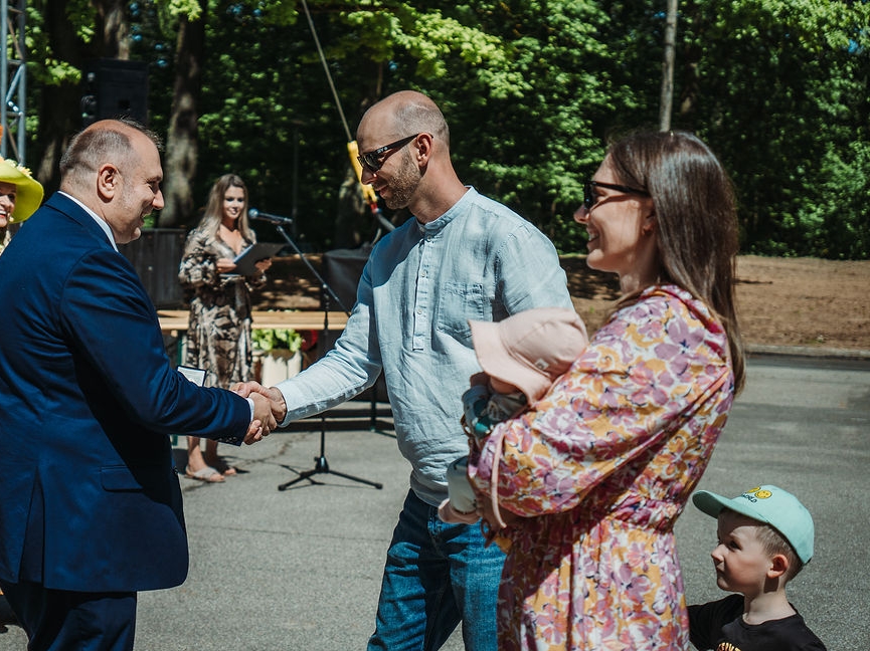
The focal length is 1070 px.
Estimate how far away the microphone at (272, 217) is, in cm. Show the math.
Opposite edges: (248, 212), (292, 221)
Actual size across the line of sight ≈ 32.6 cm
Size in pixels = sqrt((292 - 248)^2 + (221 - 212)^2) = 45 px
Distance = focal length * actual size / size in pixels = 1070 * 32.6 / 45 = 775.2 cm
